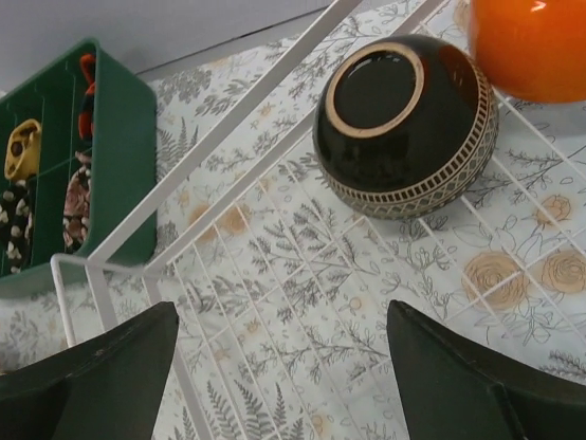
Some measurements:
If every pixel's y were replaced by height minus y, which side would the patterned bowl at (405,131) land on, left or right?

right

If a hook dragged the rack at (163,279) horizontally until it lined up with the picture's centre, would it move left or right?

right

